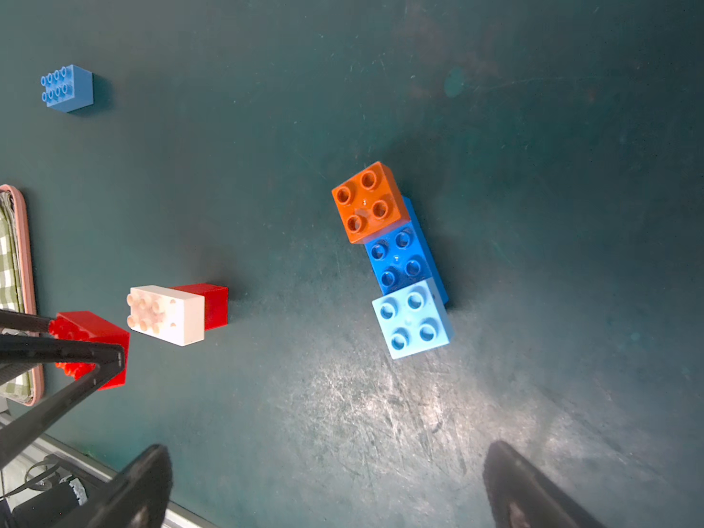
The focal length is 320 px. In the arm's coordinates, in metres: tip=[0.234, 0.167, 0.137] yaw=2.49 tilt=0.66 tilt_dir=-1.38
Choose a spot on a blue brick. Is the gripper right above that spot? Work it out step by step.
Blue brick: pixel (398, 258)
Going straight down, the gripper lands at: (419, 359)
Offset right in the image ≈ -0.008 m
Offset up in the image ≈ 0.060 m
Image right, in the arm's axes = (cos(yaw), sin(yaw)) = (cos(2.49), sin(2.49)) = (-0.795, 0.606)
Image up, in the arm's axes = (-sin(yaw), cos(yaw)) = (-0.606, -0.795)
Move = offset right × image right + offset up × image up = -0.008 × (-0.795, 0.606) + 0.060 × (-0.606, -0.795) = (-0.030, -0.053) m
New position = tip + move = (0.234, 0.167) + (-0.030, -0.053) = (0.204, 0.114) m
Distance to move = √((-0.030)² + (-0.053)²) = 0.061 m
Lined up (within 0.02 m)? 0.061 ≥ 0.02, so no
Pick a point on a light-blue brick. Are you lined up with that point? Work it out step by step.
Light-blue brick: pixel (410, 317)
Going straight down, the gripper lands at: (419, 359)
Offset right in the image ≈ 0.003 m
Offset up in the image ≈ 0.031 m
Image right, in the arm's axes = (cos(yaw), sin(yaw)) = (cos(2.49), sin(2.49)) = (-0.795, 0.606)
Image up, in the arm's axes = (-sin(yaw), cos(yaw)) = (-0.606, -0.795)
Move = offset right × image right + offset up × image up = 0.003 × (-0.795, 0.606) + 0.031 × (-0.606, -0.795) = (-0.021, -0.023) m
New position = tip + move = (0.234, 0.167) + (-0.021, -0.023) = (0.213, 0.144) m
Distance to move = √((-0.021)² + (-0.023)²) = 0.031 m
Lined up (within 0.02 m)? 0.031 ≥ 0.02, so no
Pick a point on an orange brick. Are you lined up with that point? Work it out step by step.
Orange brick: pixel (369, 202)
Going straight down, the gripper lands at: (419, 359)
Offset right in the image ≈ -0.020 m
Offset up in the image ≈ 0.088 m
Image right, in the arm's axes = (cos(yaw), sin(yaw)) = (cos(2.49), sin(2.49)) = (-0.795, 0.606)
Image up, in the arm's axes = (-sin(yaw), cos(yaw)) = (-0.606, -0.795)
Move = offset right × image right + offset up × image up = -0.020 × (-0.795, 0.606) + 0.088 × (-0.606, -0.795) = (-0.037, -0.082) m
New position = tip + move = (0.234, 0.167) + (-0.037, -0.082) = (0.197, 0.085) m
Distance to move = √((-0.037)² + (-0.082)²) = 0.090 m
Lined up (within 0.02 m)? 0.090 ≥ 0.02, so no
